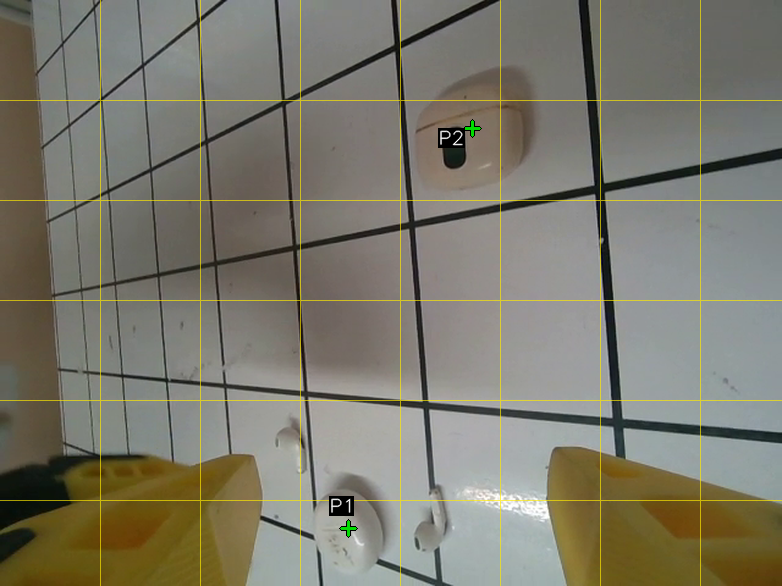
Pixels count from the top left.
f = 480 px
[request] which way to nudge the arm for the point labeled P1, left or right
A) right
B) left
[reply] B)
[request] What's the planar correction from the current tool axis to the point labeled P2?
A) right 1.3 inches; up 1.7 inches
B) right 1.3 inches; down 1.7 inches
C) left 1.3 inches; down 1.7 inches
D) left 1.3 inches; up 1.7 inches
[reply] A)
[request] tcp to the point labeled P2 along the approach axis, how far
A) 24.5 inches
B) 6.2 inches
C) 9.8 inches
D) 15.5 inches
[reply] B)
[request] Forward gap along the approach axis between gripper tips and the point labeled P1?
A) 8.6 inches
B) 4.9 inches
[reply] B)
